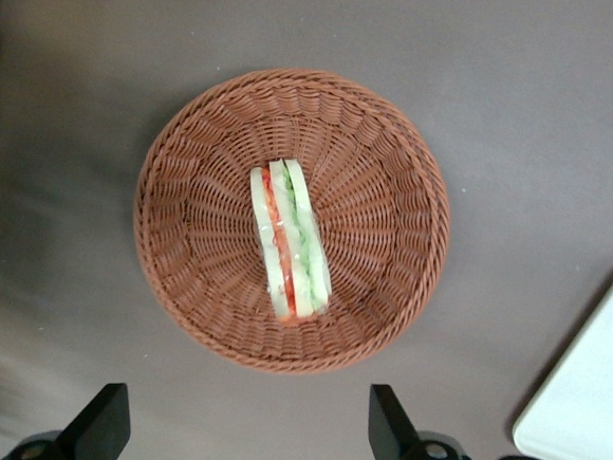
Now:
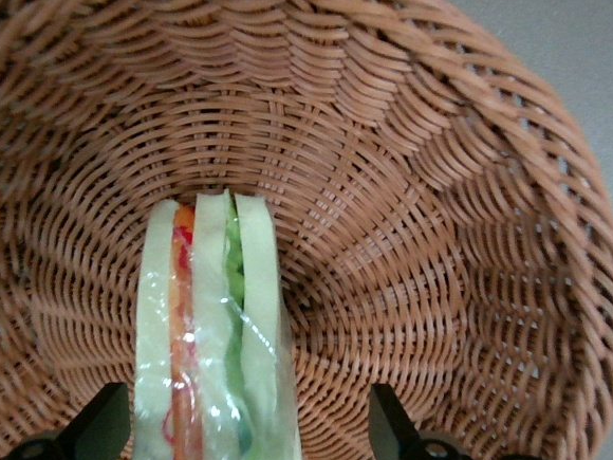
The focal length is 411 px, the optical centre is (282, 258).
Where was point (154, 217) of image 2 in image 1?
[252, 174]
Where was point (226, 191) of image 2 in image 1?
[280, 159]
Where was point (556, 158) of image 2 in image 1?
[398, 123]
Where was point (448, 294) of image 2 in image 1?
[383, 192]
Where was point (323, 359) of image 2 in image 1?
[332, 232]
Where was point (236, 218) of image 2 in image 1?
[286, 169]
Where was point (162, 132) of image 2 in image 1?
[248, 140]
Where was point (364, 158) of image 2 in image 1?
[335, 137]
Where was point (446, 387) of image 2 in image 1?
[392, 239]
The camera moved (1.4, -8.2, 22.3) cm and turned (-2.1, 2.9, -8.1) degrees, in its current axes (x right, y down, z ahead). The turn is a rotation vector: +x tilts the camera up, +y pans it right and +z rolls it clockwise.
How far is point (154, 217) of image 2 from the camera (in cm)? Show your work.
Match in image 1: (252, 174)
Lens distortion: small
Without the rotation = (252, 174) rotated by (2.1, -2.9, 8.1) degrees = (244, 153)
Shift in x = 244 - 154 = 90 px
Pixels from centre = 244 - 282 = -38 px
Depth = (focal length * move right - pixels from centre * move ahead) / shift = (411 * 1.4 - (-38) * 22.3) / 90 = (575.4 - (-847.4)) / 90 = 1422.8 / 90 = 15.8 cm
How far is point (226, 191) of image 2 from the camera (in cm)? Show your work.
Match in image 1: (280, 159)
Lens distortion: small
Without the rotation = (280, 159) rotated by (2.1, -2.9, 8.1) degrees = (274, 142)
Shift in y = 142 - 191 = -49 px
Pixels from centre = 142 - 258 = -116 px
Depth = (focal length * move down - pixels from centre * move ahead) / shift = (411 * (-8.2) - (-116) * 22.3) / (-49) = (-3370.2 - (-2586.8)) / (-49) = -783.4 / (-49) = 16.0 cm
